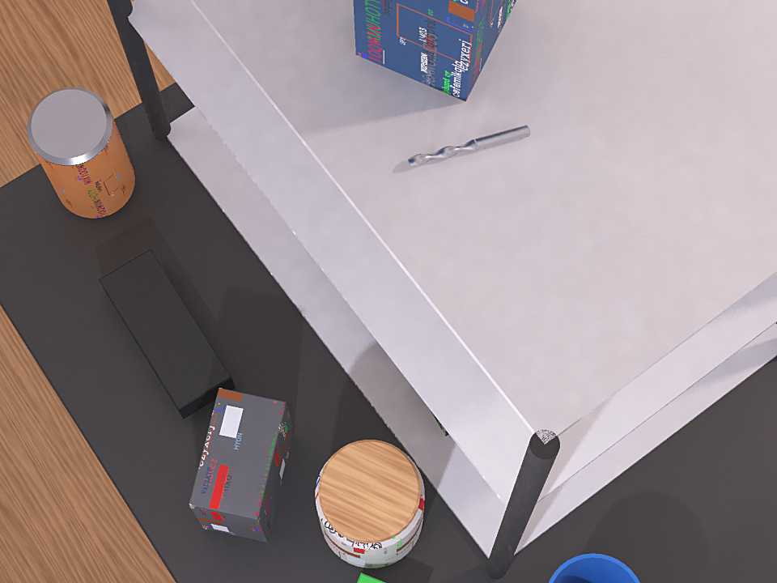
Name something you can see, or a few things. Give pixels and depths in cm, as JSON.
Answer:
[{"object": "jar", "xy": [370, 503], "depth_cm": 116.5}]

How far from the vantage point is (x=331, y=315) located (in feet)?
4.341

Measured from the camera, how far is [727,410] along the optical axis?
130.4 cm

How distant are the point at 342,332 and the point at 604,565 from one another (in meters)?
0.285

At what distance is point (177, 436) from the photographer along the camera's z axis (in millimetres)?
1299

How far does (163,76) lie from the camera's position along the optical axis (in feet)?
7.905

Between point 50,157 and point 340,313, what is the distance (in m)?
0.262

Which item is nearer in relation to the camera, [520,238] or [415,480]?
[520,238]

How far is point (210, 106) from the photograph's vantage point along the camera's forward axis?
1.150 metres

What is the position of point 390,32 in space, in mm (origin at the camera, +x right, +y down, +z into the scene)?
(1, -140, 880)

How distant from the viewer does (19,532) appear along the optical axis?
2.198 meters

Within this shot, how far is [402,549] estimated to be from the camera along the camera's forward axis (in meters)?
1.224

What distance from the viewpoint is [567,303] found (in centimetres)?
88.0

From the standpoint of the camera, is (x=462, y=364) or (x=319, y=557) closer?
(x=462, y=364)

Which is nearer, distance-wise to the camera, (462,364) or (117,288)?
(462,364)

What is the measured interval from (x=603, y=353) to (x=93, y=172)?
21.27 inches

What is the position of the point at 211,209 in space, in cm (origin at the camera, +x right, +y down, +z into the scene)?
(-14.8, -6.9, 136.0)

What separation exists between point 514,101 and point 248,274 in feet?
1.548
